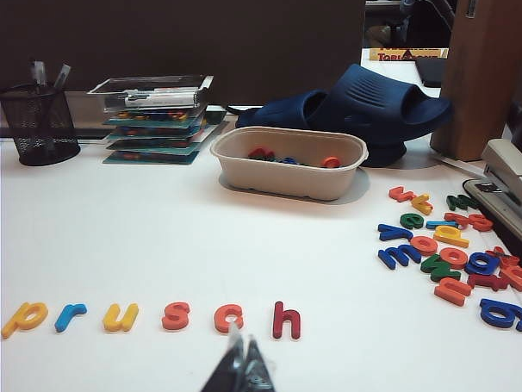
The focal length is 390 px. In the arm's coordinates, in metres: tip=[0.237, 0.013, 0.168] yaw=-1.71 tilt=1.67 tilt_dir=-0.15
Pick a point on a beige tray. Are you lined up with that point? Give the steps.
Beige tray: at (288, 176)
Going straight down, the gripper lands: below the picture
Gap right in the picture ≈ 0.009 m
Gap up in the picture ≈ 0.340 m
Picture right, in the arm's axes = (cos(yaw), sin(yaw)) = (cos(-1.71), sin(-1.71)) = (-0.139, -0.990)
Picture up, in the arm's axes = (-sin(yaw), cos(yaw)) = (0.990, -0.139)
Move = gap right × picture right + gap up × picture up = 0.009 × (-0.139, -0.990) + 0.340 × (0.990, -0.139) = (0.335, -0.056) m
New position = tip + move = (0.237, 0.013) + (0.335, -0.056) = (0.572, -0.043) m
Distance to move = √(0.335² + (-0.056)²) = 0.340 m
Lined up (within 0.02 m)? 0.340 ≥ 0.02, so no
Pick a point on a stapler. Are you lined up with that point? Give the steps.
Stapler: at (517, 185)
Going straight down, the gripper lands: below the picture
Gap right in the picture ≈ 0.237 m
Gap up in the picture ≈ 0.292 m
Picture right, in the arm's axes = (cos(yaw), sin(yaw)) = (cos(-1.71), sin(-1.71)) = (-0.139, -0.990)
Picture up, in the arm's axes = (-sin(yaw), cos(yaw)) = (0.990, -0.139)
Move = gap right × picture right + gap up × picture up = 0.237 × (-0.139, -0.990) + 0.292 × (0.990, -0.139) = (0.256, -0.275) m
New position = tip + move = (0.237, 0.013) + (0.256, -0.275) = (0.493, -0.262) m
Distance to move = √(0.256² + (-0.275)²) = 0.376 m
Lined up (within 0.02 m)? 0.376 ≥ 0.02, so no
